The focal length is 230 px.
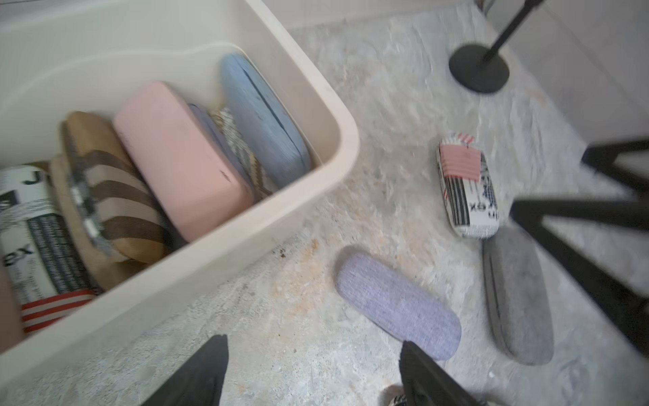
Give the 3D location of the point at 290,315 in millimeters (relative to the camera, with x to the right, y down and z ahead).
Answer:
(-30, 117, 277)

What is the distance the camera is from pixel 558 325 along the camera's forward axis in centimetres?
30.2

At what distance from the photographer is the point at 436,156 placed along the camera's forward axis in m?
0.371

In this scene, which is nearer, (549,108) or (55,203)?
(55,203)

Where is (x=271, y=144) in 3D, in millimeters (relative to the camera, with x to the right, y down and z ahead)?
(-45, -65, 230)

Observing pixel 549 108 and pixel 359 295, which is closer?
pixel 359 295

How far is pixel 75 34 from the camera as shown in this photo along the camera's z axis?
187 millimetres

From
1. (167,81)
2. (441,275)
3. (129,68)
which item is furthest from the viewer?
(441,275)

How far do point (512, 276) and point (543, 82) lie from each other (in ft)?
1.353

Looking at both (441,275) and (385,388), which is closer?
(385,388)

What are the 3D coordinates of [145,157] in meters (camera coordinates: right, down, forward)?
(-0.165, -0.051, 0.221)

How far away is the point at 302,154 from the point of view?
0.717 ft

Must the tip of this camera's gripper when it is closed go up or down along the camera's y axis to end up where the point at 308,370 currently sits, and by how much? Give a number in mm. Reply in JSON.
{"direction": "down", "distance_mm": 119}

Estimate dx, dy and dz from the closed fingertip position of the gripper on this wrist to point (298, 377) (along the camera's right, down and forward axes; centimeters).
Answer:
(-1.9, 12.4, 16.3)

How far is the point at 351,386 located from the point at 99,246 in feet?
0.906

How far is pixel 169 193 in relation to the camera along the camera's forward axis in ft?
0.692

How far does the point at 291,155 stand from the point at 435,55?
420 millimetres

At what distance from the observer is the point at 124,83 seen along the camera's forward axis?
23.1 cm

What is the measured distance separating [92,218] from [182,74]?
171 millimetres

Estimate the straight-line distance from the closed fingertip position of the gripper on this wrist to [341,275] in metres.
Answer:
0.186

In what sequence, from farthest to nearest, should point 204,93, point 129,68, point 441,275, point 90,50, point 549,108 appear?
point 549,108
point 441,275
point 204,93
point 129,68
point 90,50

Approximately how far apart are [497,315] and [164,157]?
0.419 m

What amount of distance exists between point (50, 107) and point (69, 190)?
0.263 feet

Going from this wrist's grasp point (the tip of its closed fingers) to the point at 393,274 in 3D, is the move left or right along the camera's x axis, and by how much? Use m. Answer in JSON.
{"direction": "right", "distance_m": 0.095}

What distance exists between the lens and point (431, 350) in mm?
258

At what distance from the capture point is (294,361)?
26.3cm

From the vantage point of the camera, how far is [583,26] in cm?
46.7
